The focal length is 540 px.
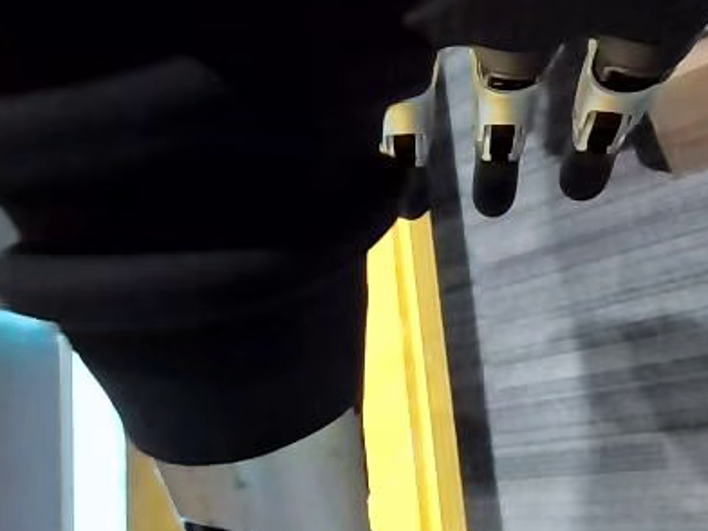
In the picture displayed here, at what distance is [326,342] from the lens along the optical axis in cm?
6.8

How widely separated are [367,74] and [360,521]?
6.5cm

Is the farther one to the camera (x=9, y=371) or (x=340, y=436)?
(x=9, y=371)

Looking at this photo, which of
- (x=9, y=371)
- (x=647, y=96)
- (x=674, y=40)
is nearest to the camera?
(x=674, y=40)

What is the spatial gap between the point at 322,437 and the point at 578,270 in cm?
61.5

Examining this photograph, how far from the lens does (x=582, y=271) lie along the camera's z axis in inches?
24.56

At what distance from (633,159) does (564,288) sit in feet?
0.54

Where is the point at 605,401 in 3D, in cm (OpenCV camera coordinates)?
(27.9, 14.9, 57.1)

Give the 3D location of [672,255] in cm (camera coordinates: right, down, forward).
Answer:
(34.4, -1.2, 56.8)

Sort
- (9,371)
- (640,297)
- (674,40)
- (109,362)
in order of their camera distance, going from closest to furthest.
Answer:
(109,362) → (674,40) → (640,297) → (9,371)

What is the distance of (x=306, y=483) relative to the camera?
74 millimetres

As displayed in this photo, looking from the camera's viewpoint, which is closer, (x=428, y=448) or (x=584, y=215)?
(x=428, y=448)

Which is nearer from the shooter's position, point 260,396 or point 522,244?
point 260,396

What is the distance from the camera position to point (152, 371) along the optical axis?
0.205 ft

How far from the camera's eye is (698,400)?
1.701 feet

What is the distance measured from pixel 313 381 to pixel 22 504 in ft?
3.38

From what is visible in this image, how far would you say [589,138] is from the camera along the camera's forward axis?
16.2 cm

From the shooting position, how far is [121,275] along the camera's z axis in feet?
0.18

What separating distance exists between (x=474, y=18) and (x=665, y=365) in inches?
23.14

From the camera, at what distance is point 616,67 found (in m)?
0.12

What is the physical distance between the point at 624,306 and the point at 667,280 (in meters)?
0.05

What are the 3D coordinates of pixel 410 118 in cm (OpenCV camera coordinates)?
(1.4, -3.5, 13.6)

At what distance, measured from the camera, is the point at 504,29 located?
0.232ft
